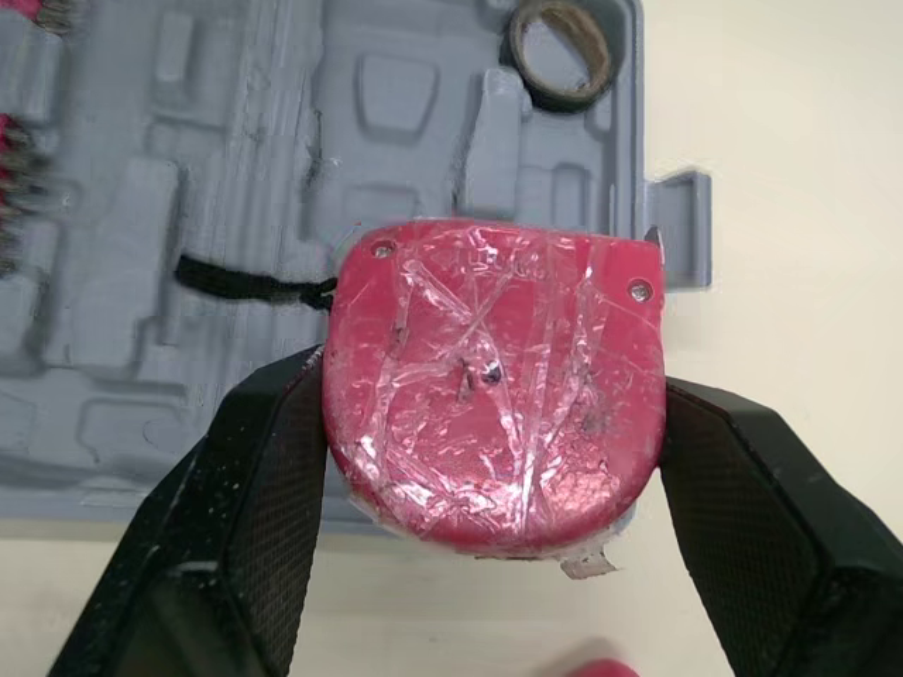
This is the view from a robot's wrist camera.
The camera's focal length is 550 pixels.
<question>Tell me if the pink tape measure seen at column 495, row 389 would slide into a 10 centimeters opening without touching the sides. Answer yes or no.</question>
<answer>Yes</answer>
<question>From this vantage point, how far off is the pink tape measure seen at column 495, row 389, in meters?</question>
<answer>0.089 meters</answer>
